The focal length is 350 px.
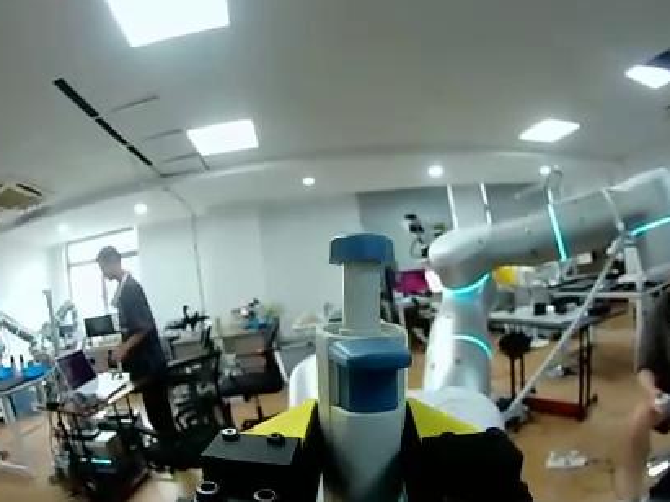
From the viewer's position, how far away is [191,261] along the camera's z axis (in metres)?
5.066

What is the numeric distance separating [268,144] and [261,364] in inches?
85.60

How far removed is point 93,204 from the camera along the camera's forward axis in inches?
138.43

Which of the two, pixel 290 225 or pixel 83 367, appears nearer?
pixel 83 367

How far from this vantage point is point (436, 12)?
5.477 feet

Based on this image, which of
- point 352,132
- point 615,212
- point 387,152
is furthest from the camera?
point 387,152

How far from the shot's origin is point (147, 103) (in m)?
2.124

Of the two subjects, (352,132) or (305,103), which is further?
(352,132)

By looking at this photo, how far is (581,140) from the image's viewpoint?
3.841m

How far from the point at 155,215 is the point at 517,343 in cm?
525.7

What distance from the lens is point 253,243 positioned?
5223 mm

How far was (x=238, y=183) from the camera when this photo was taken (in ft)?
13.724

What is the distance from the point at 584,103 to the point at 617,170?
314.3cm

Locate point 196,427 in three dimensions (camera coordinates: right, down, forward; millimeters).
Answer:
(-737, 901, 1527)

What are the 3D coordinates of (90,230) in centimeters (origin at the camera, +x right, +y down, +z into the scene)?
(-390.6, -38.8, 451.7)

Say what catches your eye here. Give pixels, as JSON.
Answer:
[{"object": "pipette", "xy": [361, 483]}]

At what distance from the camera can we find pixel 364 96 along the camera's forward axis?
274.1 centimetres

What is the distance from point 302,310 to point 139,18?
4.451 m
